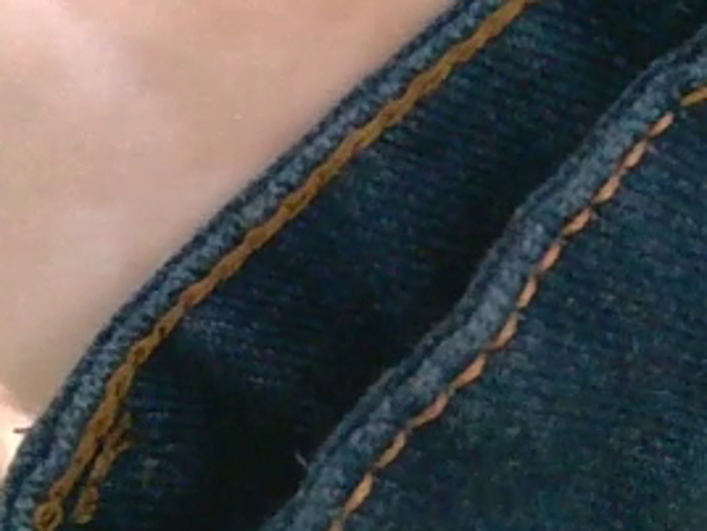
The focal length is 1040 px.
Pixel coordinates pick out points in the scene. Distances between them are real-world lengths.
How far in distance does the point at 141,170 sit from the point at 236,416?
0.022 meters

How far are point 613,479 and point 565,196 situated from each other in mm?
25

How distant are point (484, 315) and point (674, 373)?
17mm

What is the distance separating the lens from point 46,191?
7.8 cm

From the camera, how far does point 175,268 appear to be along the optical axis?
8.1 cm

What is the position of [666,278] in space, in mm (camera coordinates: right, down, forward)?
(25, 1, 83)

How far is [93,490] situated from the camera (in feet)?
0.276

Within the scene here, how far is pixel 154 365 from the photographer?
8.3cm

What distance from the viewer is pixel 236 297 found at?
83 mm

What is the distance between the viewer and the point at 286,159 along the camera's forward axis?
8.1 centimetres

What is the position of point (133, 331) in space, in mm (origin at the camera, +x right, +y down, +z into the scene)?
(-17, 5, 82)

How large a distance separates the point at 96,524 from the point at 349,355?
0.025m

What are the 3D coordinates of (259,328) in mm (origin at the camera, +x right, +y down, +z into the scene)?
(-8, 5, 84)

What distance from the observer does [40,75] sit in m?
0.075

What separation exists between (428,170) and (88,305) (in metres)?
0.029

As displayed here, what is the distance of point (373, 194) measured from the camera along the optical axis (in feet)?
0.270

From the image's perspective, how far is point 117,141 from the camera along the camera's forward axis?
78 mm

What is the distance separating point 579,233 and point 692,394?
0.018 m
